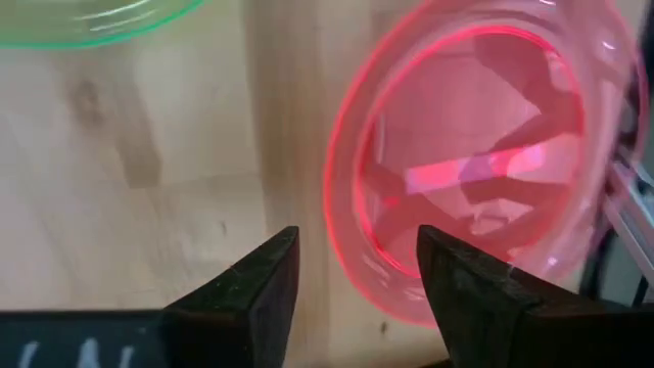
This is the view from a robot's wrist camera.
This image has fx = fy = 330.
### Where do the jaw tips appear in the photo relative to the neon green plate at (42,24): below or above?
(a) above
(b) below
(b) below

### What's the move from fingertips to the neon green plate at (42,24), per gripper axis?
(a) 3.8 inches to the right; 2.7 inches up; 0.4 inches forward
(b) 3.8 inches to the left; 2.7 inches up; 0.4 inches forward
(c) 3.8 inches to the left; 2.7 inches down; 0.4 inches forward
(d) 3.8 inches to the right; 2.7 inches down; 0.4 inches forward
(b) 3.8 inches to the left; 2.7 inches up; 0.4 inches forward

